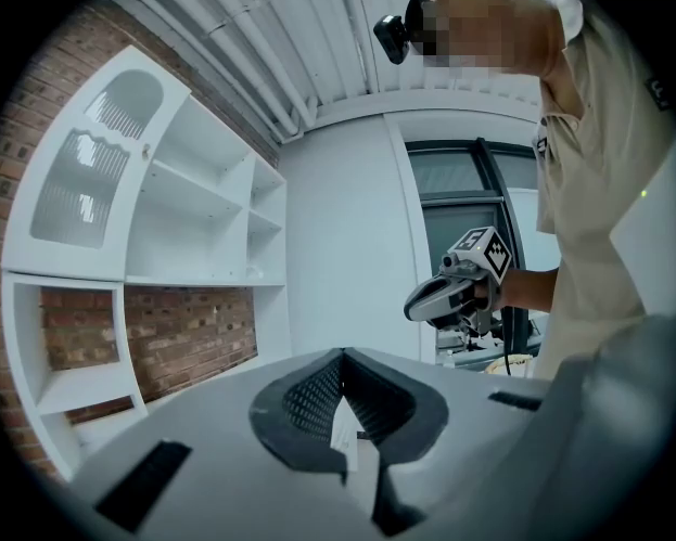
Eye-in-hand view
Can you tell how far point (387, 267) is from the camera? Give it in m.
1.058 m
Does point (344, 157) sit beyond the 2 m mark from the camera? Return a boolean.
false
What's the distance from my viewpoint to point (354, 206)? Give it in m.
1.159 m
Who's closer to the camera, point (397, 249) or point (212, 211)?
point (212, 211)
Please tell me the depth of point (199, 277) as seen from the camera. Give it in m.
0.612 m
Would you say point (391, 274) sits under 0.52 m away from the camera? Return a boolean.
false
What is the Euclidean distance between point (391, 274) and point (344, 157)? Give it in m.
1.050 m
